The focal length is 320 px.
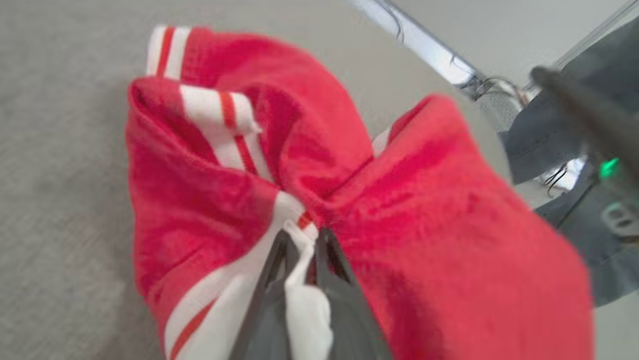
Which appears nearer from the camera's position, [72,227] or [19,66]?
[72,227]

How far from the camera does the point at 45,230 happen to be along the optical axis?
0.124 meters

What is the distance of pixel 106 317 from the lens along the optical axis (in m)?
0.118

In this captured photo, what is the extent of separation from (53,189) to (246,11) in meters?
0.231

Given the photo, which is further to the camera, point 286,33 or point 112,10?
point 286,33

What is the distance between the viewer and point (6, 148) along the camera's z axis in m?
0.133

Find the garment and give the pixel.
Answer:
(432, 242)

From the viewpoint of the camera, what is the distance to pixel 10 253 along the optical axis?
114mm

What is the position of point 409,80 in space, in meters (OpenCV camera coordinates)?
(0.100, -0.110, 0.362)

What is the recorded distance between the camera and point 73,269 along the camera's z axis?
0.399ft

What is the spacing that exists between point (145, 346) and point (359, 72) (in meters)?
0.280

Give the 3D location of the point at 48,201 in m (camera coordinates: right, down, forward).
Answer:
(-0.116, 0.009, 0.130)

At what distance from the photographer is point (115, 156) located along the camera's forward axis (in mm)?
155

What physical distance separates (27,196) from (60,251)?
1.16 inches

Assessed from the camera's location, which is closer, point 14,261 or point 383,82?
point 14,261

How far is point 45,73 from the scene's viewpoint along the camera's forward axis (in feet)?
0.536

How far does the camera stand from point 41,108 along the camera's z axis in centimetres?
15.1

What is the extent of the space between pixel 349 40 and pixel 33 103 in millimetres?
291
